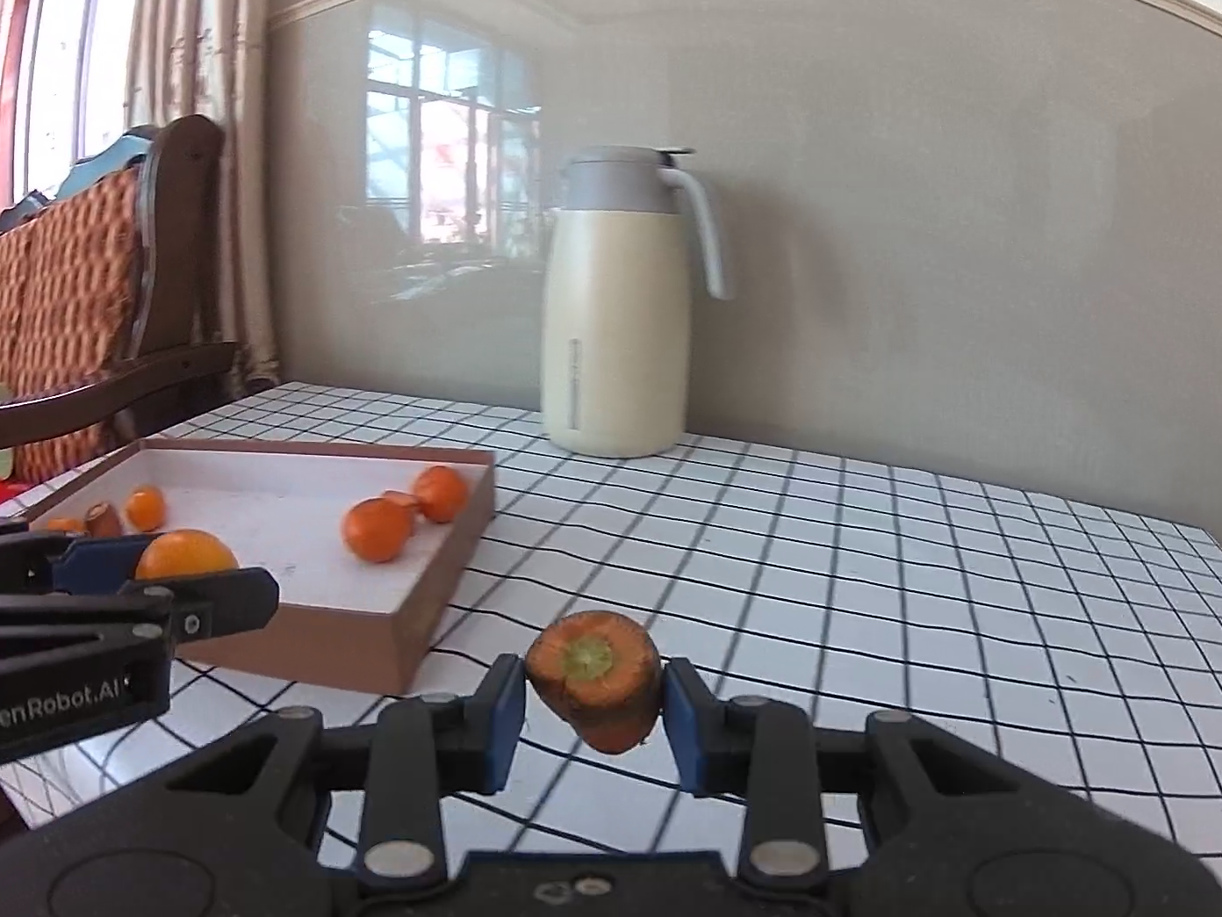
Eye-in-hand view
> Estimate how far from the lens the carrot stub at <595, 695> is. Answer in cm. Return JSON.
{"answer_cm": 13.3}
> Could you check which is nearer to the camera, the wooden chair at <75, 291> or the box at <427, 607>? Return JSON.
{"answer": "box"}
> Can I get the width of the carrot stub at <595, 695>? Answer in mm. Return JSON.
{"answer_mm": 33}
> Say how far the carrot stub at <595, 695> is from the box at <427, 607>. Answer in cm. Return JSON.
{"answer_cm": 20.1}
